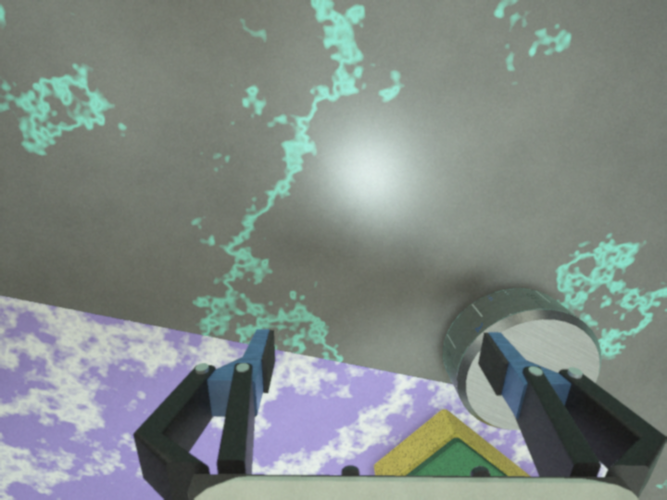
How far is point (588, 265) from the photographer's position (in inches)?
9.01

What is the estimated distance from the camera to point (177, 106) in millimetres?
192

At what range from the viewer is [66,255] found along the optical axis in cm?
21.7

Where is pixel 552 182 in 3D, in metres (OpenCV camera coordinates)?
(0.125, -0.038, 0.211)

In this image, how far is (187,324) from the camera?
0.769 feet

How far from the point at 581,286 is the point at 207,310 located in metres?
0.236

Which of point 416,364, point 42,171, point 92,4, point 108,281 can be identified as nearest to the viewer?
point 92,4

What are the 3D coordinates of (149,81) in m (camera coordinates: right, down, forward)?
(-0.094, -0.086, 0.188)

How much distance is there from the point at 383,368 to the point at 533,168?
0.154 m

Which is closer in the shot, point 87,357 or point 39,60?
point 39,60

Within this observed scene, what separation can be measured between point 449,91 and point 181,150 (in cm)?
14.6

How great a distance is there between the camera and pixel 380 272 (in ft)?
0.743

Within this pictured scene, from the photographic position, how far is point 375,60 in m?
0.187

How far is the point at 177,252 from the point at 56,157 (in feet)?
0.259

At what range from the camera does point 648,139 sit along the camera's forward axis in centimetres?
20.5

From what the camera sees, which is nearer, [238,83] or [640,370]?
[238,83]

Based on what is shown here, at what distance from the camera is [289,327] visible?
0.778 feet
